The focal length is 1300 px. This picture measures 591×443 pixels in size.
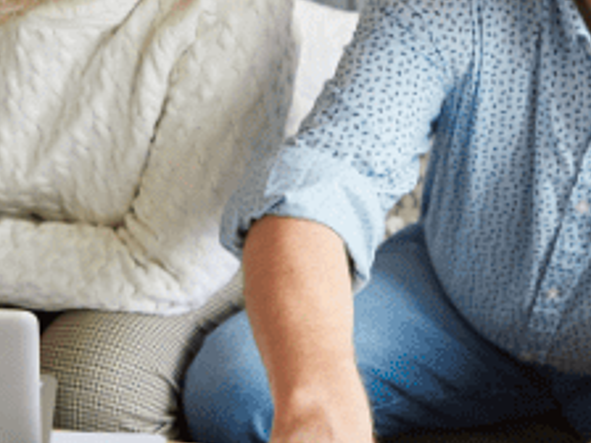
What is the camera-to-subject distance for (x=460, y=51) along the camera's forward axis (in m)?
1.36

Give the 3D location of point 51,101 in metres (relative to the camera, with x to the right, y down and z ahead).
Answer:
(-0.27, -0.13, 1.44)

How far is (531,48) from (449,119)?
117 millimetres

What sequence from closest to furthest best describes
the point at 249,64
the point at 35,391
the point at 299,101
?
the point at 35,391, the point at 249,64, the point at 299,101

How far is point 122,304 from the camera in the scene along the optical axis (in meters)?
1.41

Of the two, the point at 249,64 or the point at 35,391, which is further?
the point at 249,64

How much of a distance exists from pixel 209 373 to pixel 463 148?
358 mm

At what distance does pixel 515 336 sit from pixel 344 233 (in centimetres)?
36

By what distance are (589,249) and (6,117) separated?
25.0 inches

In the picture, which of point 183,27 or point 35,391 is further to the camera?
point 183,27

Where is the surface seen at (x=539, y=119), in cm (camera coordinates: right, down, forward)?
(24, -10, 136)

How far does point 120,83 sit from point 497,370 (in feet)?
1.74

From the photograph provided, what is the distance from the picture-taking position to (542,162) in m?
1.36

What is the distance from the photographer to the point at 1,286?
1391mm

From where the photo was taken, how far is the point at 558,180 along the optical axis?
4.49 ft

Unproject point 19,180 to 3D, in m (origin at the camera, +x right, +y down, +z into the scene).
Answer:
(-0.31, -0.05, 1.45)

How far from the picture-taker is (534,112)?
1.37 m

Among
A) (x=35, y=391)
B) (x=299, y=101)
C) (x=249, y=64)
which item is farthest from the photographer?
(x=299, y=101)

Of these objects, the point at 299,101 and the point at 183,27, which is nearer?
the point at 183,27

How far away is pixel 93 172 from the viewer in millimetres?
1440

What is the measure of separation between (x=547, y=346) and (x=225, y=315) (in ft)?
1.18

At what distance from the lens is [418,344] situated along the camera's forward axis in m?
1.49

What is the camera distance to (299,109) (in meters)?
1.80
